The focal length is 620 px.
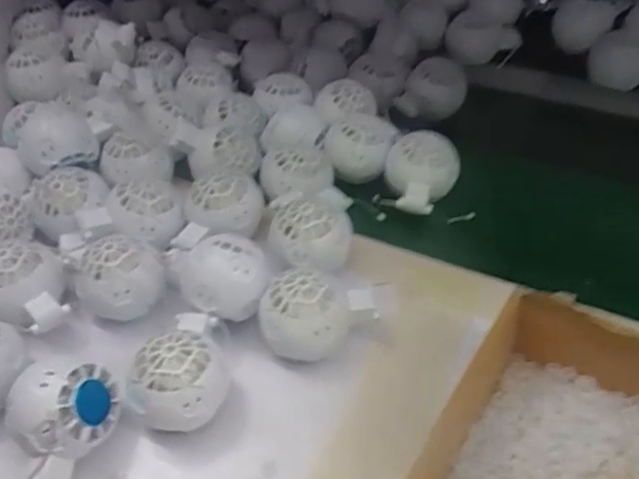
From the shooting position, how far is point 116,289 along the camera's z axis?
43.7 cm

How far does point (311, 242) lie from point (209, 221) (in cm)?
9.5

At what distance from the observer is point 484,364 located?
385 millimetres

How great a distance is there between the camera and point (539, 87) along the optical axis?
701 millimetres

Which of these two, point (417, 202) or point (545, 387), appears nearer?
point (545, 387)

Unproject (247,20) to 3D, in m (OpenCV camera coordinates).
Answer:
(-0.087, -0.266, 0.753)

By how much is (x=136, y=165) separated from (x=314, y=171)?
15.3cm

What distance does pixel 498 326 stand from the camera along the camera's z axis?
15.14 inches

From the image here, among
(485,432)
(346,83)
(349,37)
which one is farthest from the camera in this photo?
(349,37)

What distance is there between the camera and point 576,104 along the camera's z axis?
67.5 cm

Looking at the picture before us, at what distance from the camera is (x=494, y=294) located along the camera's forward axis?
46.5 cm

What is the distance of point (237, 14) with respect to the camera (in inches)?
30.75

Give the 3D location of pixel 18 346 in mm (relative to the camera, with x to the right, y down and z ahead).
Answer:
(-199, 70, 410)

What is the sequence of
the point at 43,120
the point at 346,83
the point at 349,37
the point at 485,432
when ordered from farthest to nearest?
1. the point at 349,37
2. the point at 346,83
3. the point at 43,120
4. the point at 485,432

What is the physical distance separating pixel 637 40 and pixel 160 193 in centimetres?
52.5

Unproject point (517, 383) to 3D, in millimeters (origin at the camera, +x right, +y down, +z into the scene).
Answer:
(131, 95, 408)

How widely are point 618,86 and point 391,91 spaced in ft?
0.848

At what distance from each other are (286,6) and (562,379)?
58.7 centimetres

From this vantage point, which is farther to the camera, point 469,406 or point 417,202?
point 417,202

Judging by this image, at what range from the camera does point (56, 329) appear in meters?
0.460

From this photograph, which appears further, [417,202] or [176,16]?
[176,16]

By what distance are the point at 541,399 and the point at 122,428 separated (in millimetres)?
268

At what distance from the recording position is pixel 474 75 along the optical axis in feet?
2.441
